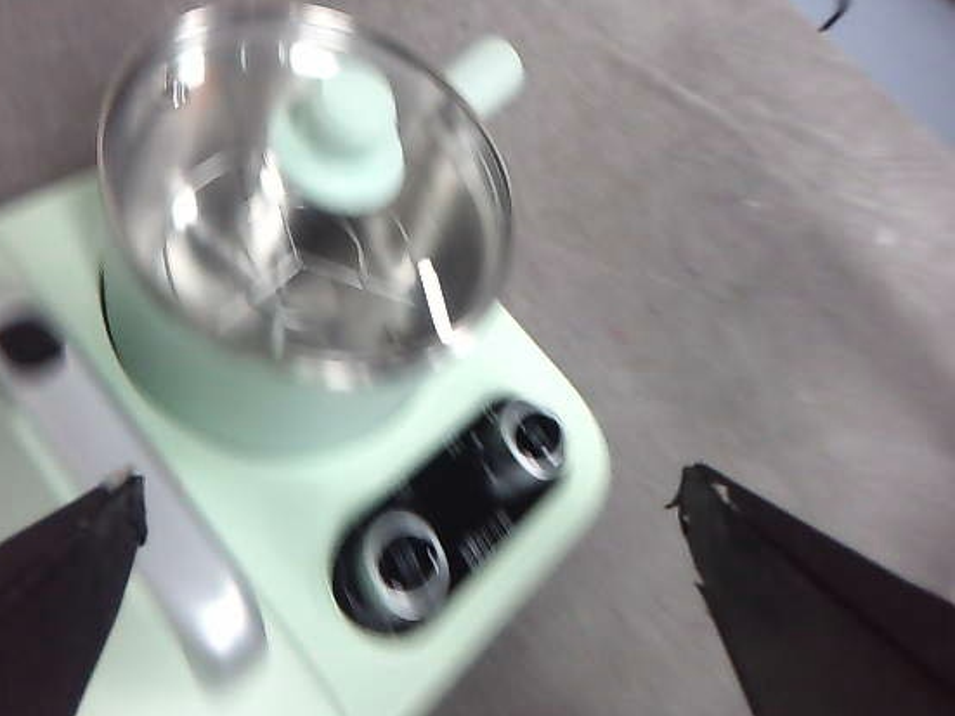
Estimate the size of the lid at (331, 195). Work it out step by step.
Actual size ≈ 15.4 cm
Endpoints: (100, 179), (508, 208)
Size in pixels = √((508 − 100)² + (208 − 179)²) = 409 px
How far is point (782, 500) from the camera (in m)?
0.477
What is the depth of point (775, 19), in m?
0.743
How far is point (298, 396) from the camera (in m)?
0.269
